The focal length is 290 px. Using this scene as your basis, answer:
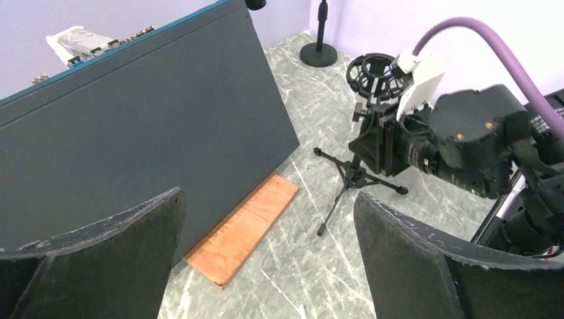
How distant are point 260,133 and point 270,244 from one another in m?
0.192

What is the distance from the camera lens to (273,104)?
20.29 inches

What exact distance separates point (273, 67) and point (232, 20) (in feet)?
1.254

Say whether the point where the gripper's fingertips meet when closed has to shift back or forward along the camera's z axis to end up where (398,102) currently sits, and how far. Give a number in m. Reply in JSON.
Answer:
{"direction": "forward", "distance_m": 0.202}

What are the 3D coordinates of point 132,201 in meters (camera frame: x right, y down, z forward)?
(-0.196, 0.052, 0.376)

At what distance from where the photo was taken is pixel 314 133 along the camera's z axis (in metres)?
0.648

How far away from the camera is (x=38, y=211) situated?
1.012 feet

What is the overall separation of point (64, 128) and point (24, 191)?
0.076 m

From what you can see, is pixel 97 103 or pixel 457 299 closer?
pixel 457 299

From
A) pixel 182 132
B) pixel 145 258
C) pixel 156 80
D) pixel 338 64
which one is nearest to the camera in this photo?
pixel 145 258

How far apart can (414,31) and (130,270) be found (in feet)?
2.650

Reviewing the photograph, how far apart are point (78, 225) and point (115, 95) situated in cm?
16.1

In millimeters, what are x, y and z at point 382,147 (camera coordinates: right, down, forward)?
(133, -19, 379)

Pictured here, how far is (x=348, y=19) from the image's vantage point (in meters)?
0.827

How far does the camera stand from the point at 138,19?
1.906 ft

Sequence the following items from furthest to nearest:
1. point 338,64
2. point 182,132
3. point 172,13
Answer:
point 338,64 → point 172,13 → point 182,132

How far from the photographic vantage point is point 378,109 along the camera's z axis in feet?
1.164

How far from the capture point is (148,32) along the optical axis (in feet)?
1.190

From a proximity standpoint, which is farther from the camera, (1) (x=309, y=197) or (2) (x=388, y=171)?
(1) (x=309, y=197)

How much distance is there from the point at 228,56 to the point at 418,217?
0.429 meters

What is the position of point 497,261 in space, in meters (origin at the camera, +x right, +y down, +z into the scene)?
(0.049, 0.023, 0.064)

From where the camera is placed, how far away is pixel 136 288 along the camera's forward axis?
9.6 centimetres

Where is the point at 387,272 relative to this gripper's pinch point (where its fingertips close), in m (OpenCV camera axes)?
(0.045, 0.024, -0.044)

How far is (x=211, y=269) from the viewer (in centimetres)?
44.8

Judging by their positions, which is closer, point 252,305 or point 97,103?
point 97,103

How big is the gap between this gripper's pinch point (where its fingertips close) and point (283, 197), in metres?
0.384

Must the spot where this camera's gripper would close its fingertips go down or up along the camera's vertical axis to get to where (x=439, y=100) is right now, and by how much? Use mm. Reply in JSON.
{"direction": "up", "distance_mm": 74}
